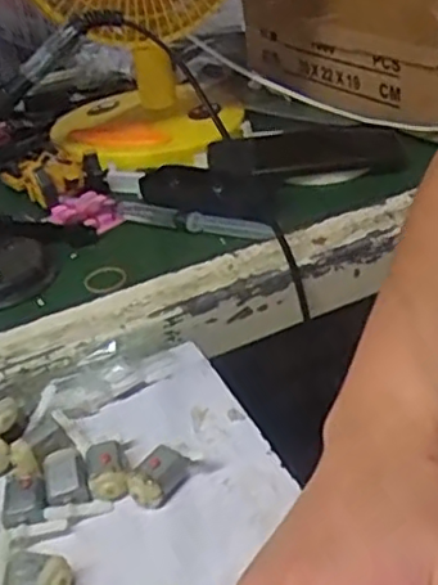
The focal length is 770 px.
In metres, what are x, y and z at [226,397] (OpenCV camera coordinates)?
(0.004, 0.057, 0.429)

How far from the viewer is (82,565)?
0.359m

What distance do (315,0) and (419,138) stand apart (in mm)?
205

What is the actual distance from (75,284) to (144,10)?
255mm

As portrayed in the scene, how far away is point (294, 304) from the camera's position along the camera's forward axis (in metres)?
0.523

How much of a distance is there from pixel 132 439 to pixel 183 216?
222 mm

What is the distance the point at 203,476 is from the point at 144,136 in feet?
1.358

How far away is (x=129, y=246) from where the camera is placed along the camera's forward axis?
0.587m

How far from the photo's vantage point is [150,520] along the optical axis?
37.3 cm

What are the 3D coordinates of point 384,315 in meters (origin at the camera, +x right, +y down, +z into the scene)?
(0.072, 0.010, 0.332)

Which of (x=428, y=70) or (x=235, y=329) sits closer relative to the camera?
(x=235, y=329)

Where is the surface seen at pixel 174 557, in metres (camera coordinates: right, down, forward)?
(-0.020, 0.117, 0.355)

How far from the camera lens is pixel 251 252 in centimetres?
53.5

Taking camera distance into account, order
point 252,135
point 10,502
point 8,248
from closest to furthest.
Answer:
point 10,502
point 8,248
point 252,135

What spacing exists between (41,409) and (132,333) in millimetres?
78

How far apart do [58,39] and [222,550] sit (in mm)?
316

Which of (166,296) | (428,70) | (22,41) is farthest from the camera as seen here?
(22,41)

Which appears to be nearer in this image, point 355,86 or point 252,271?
point 252,271

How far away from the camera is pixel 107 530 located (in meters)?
0.372

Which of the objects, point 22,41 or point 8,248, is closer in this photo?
point 8,248

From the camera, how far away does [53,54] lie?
47.7cm

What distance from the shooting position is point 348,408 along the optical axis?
291mm

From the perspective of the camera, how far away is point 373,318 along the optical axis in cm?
33.7
